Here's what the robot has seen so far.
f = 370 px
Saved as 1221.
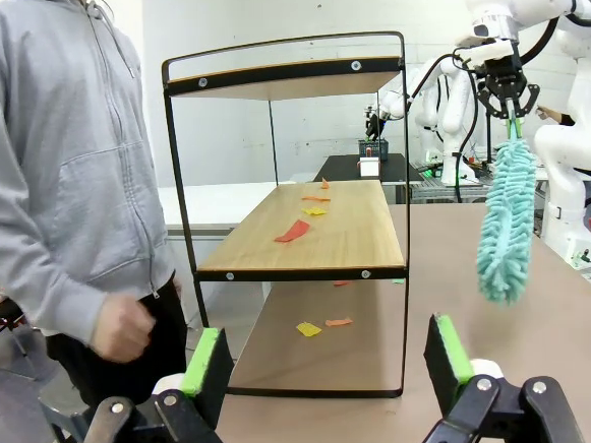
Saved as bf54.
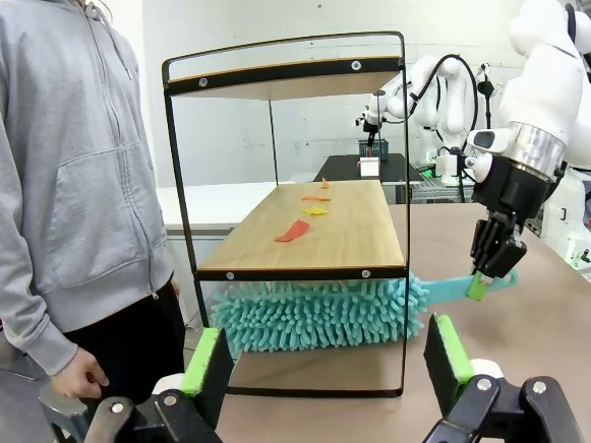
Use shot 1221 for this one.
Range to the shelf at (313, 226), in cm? ~44.3 centimeters
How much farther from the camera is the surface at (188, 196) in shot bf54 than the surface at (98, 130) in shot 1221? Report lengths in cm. 94.4 centimeters
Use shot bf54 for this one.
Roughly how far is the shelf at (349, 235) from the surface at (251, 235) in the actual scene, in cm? ~11.3 centimeters
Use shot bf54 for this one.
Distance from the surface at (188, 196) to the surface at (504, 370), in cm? ~130.9 centimeters
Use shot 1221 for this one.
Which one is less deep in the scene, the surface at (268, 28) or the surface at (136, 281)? the surface at (136, 281)
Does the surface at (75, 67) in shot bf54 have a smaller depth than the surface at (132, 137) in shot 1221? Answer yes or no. yes
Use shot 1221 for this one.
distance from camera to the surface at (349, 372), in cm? ~41.3 centimeters
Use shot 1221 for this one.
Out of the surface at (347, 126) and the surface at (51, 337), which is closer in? the surface at (51, 337)
